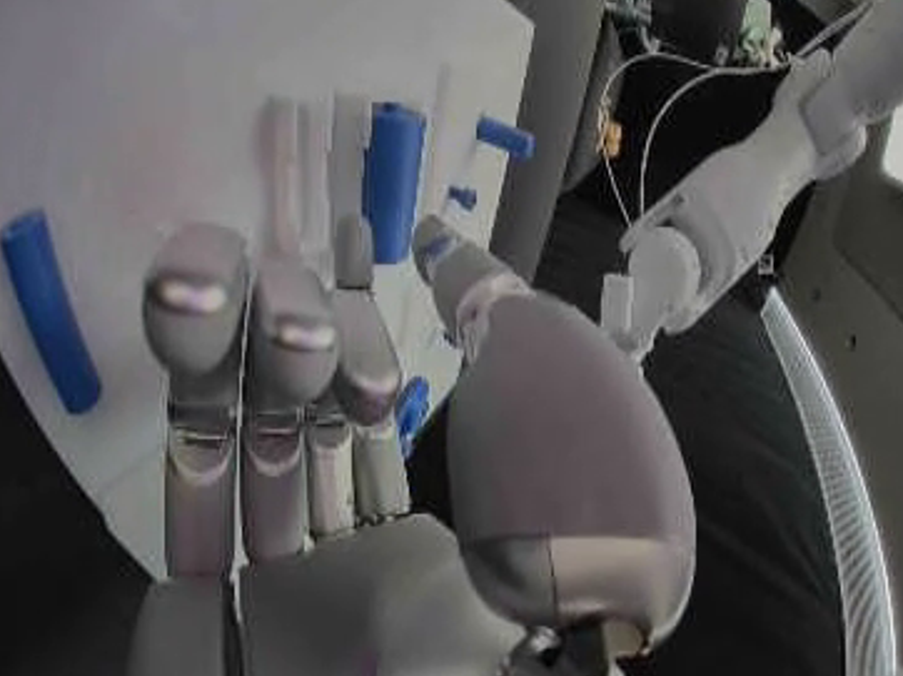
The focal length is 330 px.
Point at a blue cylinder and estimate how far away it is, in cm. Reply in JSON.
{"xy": [397, 133], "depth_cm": 13.2}
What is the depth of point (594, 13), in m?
0.418
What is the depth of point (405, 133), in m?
0.133
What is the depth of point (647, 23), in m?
0.737
